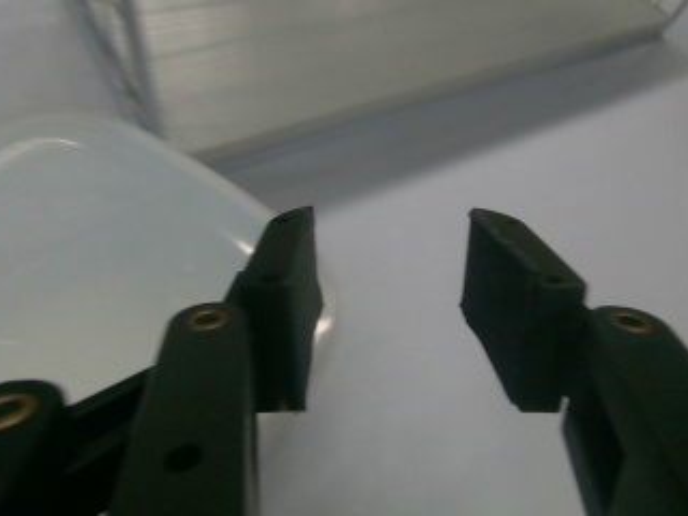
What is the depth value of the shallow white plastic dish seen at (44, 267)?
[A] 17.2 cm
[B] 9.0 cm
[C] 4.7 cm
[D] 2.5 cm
[A]
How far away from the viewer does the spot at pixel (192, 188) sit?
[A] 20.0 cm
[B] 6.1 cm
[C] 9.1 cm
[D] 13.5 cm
[A]
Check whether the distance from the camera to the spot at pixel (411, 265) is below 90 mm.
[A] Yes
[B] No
[B]
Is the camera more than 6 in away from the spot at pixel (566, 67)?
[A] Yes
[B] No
[A]
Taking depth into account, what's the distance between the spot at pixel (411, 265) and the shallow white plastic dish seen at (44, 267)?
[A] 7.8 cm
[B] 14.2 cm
[B]
